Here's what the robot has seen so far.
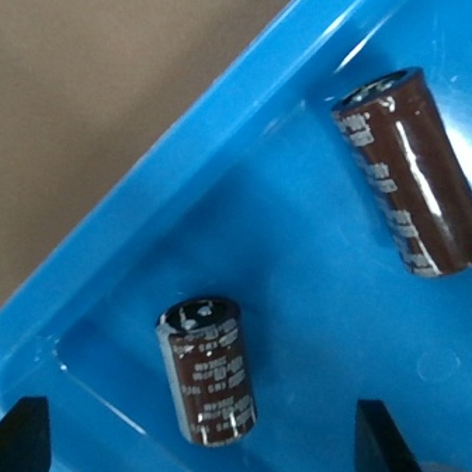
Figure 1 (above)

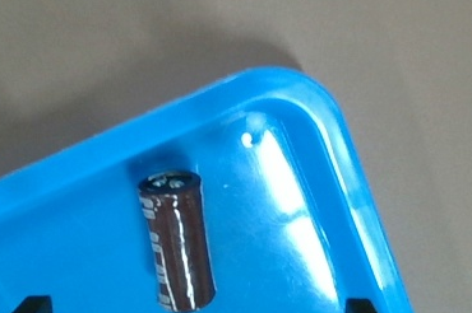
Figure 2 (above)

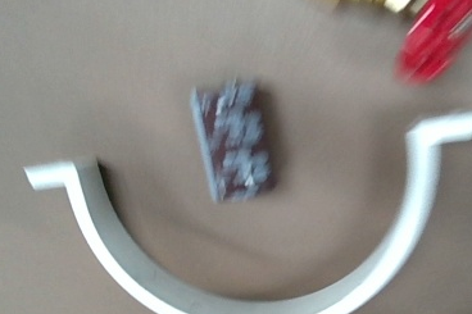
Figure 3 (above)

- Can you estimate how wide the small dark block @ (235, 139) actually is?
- Roughly 27 mm
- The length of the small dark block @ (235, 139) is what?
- Roughly 47 mm
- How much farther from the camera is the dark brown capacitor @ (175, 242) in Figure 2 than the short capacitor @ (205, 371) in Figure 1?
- 37 mm
